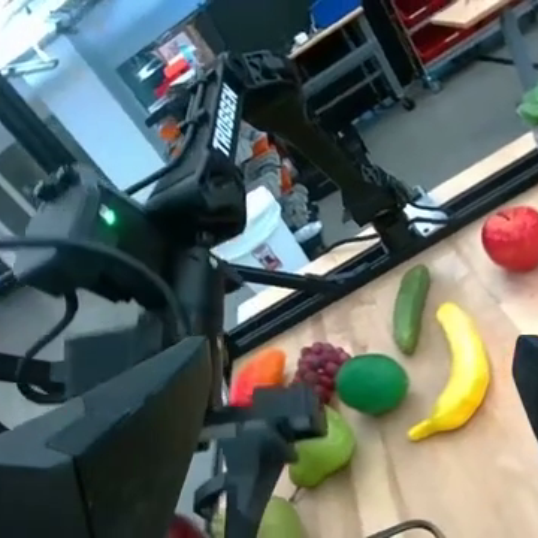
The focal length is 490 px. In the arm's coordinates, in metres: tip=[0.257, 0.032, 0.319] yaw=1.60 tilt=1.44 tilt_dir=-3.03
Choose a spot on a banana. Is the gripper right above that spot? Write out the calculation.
Banana: pixel (464, 395)
Where the gripper would land: below the picture
Gap right in the picture ≈ -0.033 m
Gap up in the picture ≈ 0.276 m
Picture right, in the arm's axes = (cos(yaw), sin(yaw)) = (cos(1.60), sin(1.60)) = (-0.029, 1.000)
Picture up, in the arm's axes = (-sin(yaw), cos(yaw)) = (-1.000, -0.029)
Move = gap right × picture right + gap up × picture up = -0.033 × (-0.029, 1.000) + 0.276 × (-1.000, -0.029) = (-0.275, -0.041) m
Target = tip + move = (0.257, 0.032) + (-0.275, -0.041) = (-0.018, -0.009) m
Distance to move = √((-0.275)² + (-0.041)²) = 0.278 m
Lined up (within 0.02 m)? 0.278 ≥ 0.02, so no
